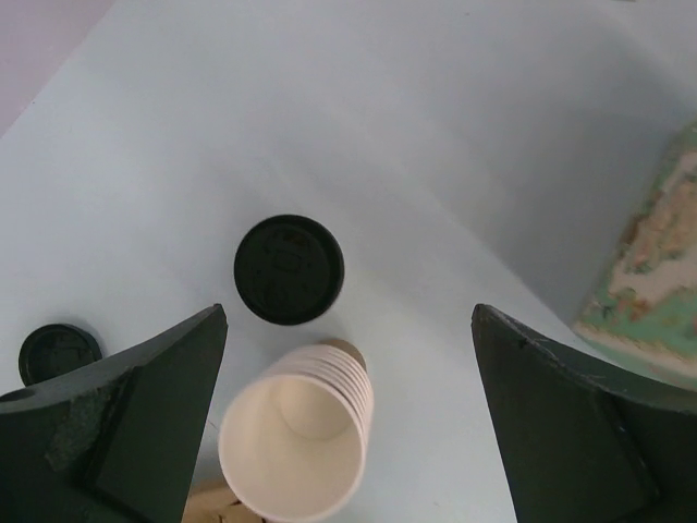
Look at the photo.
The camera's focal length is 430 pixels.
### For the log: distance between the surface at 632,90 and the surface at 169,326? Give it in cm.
51.2

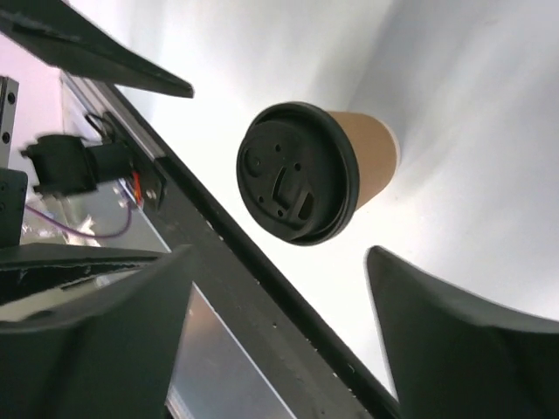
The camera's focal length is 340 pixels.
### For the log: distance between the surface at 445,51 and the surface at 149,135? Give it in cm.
42.5

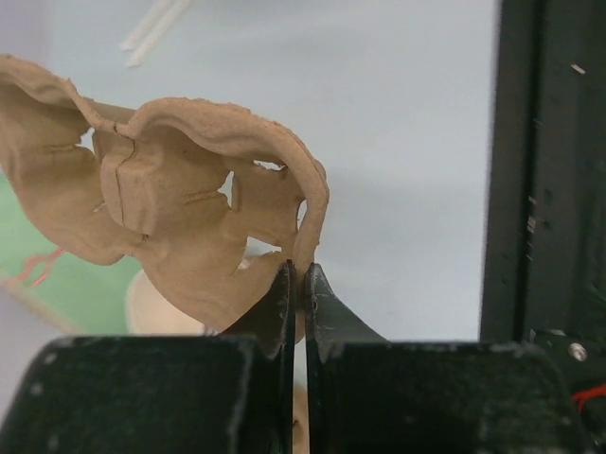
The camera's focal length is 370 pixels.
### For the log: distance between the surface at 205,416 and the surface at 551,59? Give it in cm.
45.2

